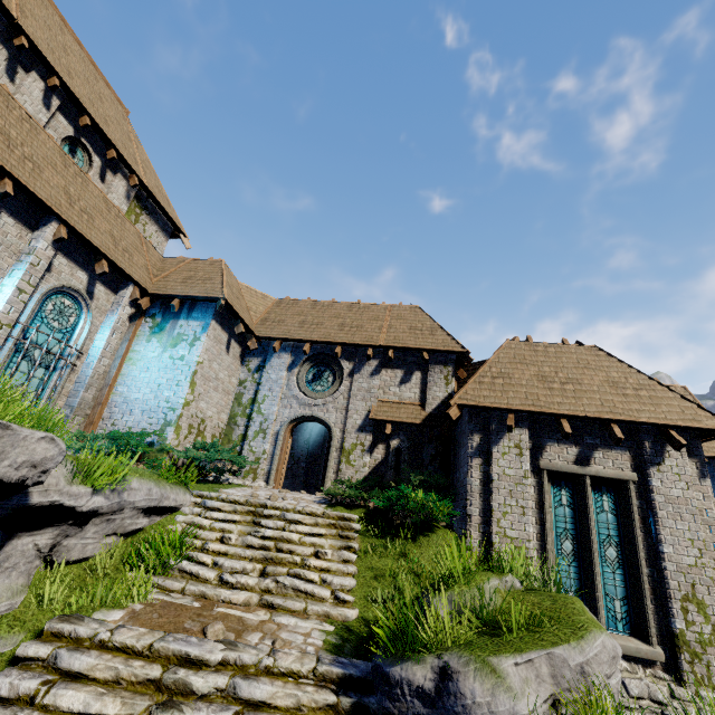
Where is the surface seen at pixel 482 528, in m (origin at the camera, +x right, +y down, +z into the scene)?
(3.22, 4.43, 9.23)

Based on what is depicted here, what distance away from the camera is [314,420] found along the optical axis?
14.0 m

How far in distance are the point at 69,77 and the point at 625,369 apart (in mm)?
21938

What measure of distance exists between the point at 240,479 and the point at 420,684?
407 inches

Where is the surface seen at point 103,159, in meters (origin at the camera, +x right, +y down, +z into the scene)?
(-10.49, -8.19, 14.76)

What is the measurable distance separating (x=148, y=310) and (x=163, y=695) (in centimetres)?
1210

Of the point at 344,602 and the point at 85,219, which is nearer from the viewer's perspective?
the point at 344,602

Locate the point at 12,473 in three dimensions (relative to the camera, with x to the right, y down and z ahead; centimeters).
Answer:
(-432, 145, 448)

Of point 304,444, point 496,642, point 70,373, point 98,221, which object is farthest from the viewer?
point 304,444

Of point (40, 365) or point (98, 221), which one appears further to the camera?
point (98, 221)

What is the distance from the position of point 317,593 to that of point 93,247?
1137cm

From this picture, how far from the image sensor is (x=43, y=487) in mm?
5633

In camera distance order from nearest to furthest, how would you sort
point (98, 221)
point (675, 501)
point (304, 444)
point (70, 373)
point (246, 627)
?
point (246, 627) < point (675, 501) < point (70, 373) < point (98, 221) < point (304, 444)

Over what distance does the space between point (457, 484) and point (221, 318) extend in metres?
10.2

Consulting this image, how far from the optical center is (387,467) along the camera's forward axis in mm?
12922

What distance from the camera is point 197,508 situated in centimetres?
895

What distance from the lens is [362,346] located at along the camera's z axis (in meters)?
14.8

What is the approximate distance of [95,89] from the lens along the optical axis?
1561 cm

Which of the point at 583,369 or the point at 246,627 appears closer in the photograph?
the point at 246,627

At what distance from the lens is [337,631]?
6191 millimetres

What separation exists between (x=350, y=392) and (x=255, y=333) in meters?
4.77

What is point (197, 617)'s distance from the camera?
5938 mm

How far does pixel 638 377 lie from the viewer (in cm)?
1091
